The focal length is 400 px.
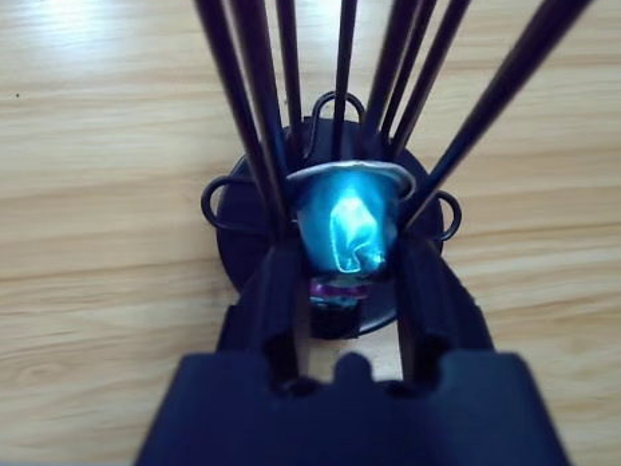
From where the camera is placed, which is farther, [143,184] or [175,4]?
[175,4]

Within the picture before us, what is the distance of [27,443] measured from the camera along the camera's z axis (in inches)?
6.89

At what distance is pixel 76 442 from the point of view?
0.175 metres

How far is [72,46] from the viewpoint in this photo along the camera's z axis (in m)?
0.229

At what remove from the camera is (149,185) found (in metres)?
0.208

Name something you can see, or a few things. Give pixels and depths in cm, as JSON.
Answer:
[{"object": "blue capsule", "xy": [348, 228], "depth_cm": 10.1}]

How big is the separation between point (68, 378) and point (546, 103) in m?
0.282

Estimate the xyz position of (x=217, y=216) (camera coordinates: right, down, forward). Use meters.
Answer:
(-0.044, -0.008, 0.195)

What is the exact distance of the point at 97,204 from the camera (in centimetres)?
20.5

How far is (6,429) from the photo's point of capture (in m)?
0.177

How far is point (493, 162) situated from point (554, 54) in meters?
0.084

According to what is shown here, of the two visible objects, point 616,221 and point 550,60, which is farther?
point 550,60

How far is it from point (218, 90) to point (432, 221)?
0.132 meters

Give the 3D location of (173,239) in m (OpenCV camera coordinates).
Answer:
(-0.066, 0.003, 0.200)

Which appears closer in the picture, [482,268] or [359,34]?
[482,268]

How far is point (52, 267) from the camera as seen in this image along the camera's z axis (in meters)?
0.197

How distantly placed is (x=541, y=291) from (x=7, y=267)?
0.849 ft

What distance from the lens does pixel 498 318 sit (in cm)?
18.9
